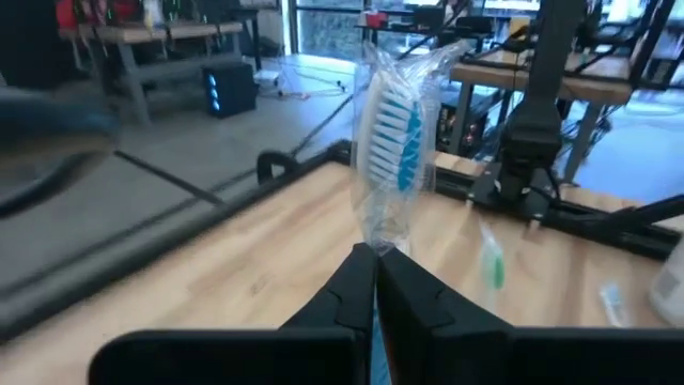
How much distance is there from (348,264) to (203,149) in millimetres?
3190

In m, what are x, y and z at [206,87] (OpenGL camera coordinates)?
(-1.425, 1.127, -3.574)

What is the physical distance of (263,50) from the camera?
5.152 meters

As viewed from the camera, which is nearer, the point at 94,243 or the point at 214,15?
the point at 94,243

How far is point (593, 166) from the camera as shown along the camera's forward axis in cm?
263.7

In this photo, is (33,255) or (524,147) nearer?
(524,147)

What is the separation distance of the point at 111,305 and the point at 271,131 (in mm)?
3151

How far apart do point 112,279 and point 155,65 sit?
3.406m

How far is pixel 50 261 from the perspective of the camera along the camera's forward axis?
68.99 inches

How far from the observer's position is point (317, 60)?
547.6cm

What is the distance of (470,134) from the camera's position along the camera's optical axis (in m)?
2.242

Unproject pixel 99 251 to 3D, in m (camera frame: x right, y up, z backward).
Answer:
(-1.303, -0.299, -1.827)

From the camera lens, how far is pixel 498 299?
42.5cm

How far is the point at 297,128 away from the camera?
3469 mm

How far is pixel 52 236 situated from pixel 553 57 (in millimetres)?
2448

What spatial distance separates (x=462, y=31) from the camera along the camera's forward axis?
157.29 inches

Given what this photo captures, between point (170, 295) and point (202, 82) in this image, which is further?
point (202, 82)
